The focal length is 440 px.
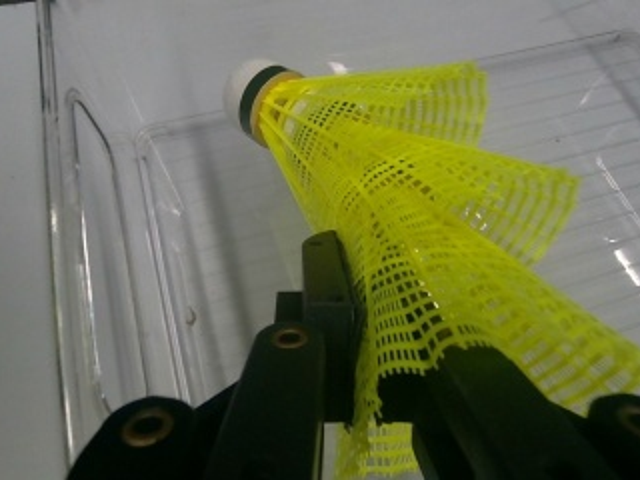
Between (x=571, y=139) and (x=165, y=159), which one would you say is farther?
(x=571, y=139)

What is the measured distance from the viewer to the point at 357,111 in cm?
11.3

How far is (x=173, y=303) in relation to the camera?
15.5cm

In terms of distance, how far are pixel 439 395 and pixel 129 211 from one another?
14.2 cm

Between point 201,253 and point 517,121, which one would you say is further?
point 517,121

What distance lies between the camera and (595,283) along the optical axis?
17.1 centimetres

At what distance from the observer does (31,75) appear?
0.621 feet

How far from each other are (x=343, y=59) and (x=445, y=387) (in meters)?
0.177

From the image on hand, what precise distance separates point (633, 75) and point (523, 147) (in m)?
0.079

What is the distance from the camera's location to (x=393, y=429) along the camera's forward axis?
0.076m

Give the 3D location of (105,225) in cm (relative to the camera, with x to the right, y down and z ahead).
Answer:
(-8.3, -0.6, 16.5)

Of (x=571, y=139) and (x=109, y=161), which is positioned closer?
(x=109, y=161)

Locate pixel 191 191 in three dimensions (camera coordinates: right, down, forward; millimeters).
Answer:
(-52, -20, 173)

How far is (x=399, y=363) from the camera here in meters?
0.071

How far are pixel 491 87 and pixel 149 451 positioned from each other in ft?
0.685

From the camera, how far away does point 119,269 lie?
15.9 cm

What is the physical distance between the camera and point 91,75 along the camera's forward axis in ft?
0.628

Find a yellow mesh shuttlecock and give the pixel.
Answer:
[407,189]
